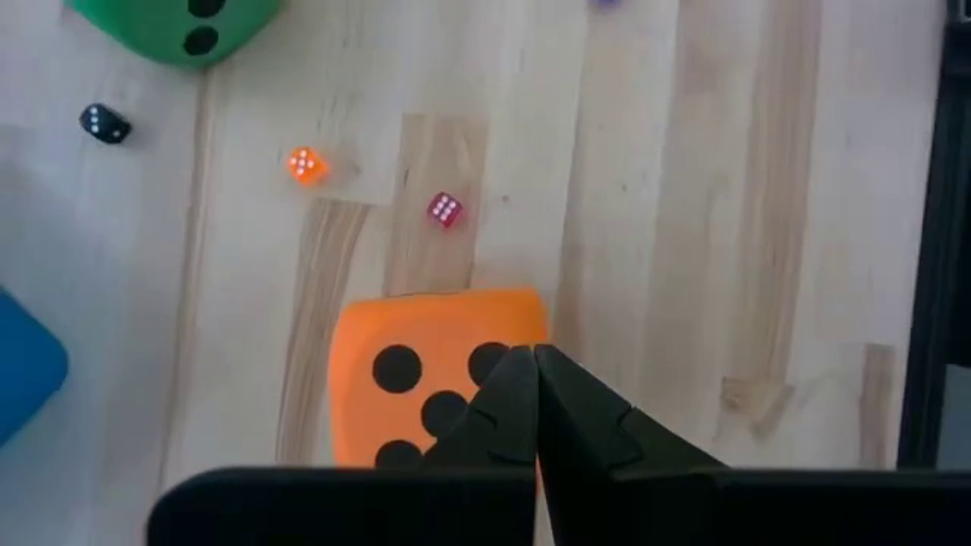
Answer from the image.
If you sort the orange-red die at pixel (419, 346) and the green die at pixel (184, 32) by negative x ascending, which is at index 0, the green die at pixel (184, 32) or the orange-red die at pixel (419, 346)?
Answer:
the orange-red die
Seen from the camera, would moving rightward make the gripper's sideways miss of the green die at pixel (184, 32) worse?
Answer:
yes
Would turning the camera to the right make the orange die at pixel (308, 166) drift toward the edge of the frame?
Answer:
yes
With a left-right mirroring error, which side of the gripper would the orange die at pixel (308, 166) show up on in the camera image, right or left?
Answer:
right
